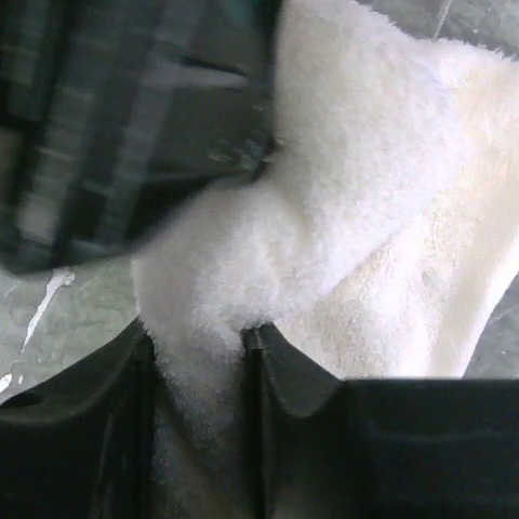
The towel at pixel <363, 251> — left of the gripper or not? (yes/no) no
